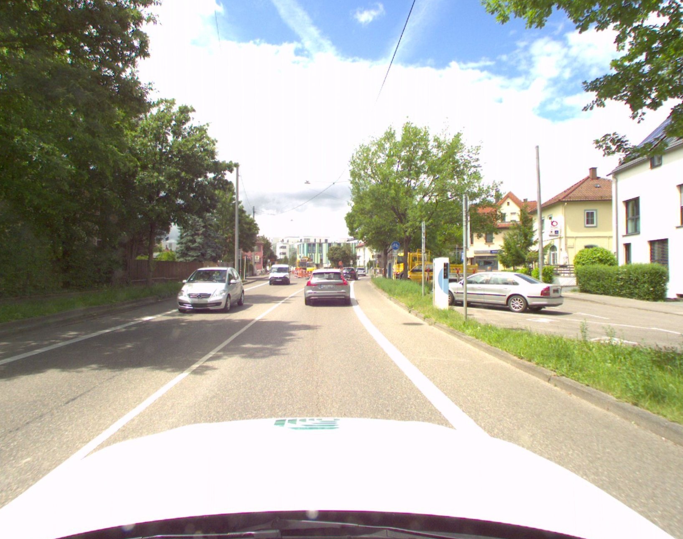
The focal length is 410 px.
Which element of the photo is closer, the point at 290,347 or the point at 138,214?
the point at 290,347

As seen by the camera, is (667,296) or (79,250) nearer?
(79,250)

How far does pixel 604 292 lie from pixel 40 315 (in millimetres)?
27811

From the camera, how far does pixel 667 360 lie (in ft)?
21.0

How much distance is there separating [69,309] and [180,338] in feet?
17.7

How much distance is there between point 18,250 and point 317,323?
13.0 m

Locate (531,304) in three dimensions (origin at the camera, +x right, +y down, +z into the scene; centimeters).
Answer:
(646, 121, 1486)

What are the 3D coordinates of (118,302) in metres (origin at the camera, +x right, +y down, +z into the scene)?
(-8.28, 1.19, 14.14)

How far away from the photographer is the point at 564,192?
41.6 metres

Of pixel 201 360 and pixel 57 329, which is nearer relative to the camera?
pixel 201 360

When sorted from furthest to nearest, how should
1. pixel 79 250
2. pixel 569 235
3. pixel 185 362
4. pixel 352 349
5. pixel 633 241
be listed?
pixel 569 235, pixel 633 241, pixel 79 250, pixel 352 349, pixel 185 362

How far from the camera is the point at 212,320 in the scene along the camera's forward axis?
38.0 ft

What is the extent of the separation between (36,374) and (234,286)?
950 cm

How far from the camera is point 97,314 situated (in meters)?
12.0

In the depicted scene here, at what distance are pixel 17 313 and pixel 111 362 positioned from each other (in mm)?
6047

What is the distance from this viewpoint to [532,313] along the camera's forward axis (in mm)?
14551

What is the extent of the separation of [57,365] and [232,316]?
672 centimetres

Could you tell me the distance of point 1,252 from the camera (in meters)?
14.0

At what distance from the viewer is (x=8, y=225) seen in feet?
52.0

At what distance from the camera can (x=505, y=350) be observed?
7.13m

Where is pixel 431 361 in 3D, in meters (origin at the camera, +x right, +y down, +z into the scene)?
(1.38, 1.45, 6.69)

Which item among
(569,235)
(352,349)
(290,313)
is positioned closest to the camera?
(352,349)

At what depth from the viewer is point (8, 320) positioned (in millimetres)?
9047
